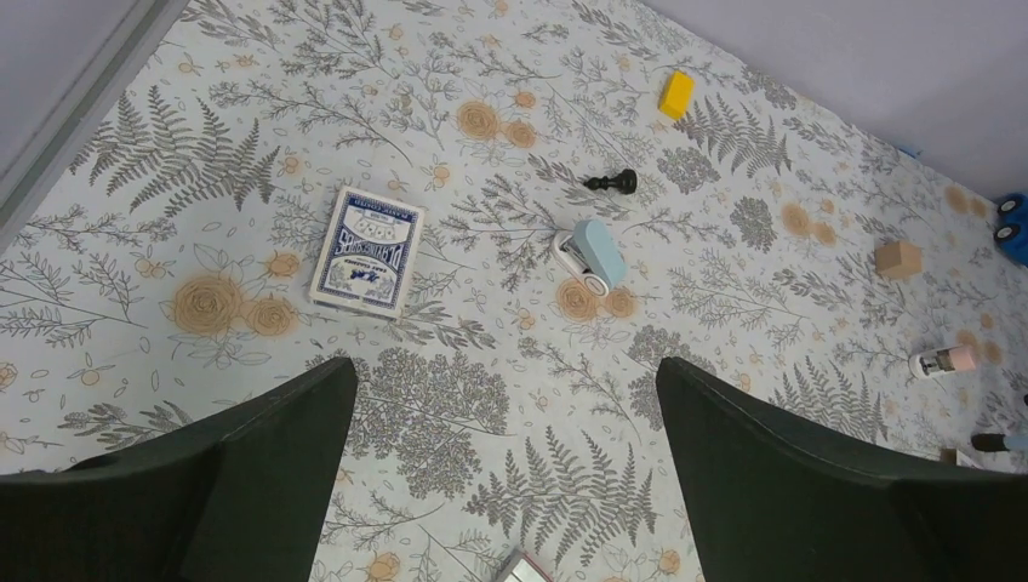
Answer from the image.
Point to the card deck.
(366, 251)
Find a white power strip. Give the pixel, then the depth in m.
No white power strip visible.
